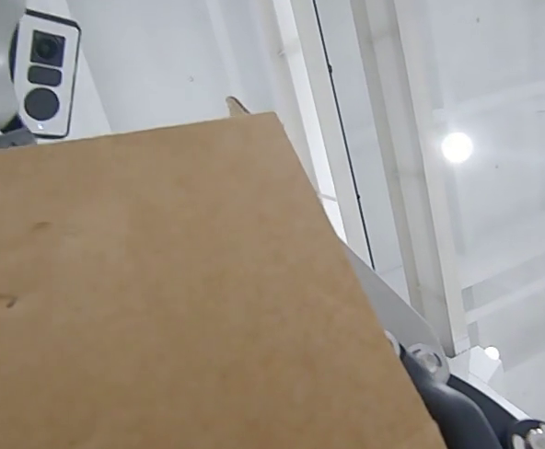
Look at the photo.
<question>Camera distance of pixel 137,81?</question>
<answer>~552.6 cm.</answer>
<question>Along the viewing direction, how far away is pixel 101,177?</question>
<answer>~8.0 cm.</answer>
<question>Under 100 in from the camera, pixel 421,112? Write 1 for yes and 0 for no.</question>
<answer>0</answer>
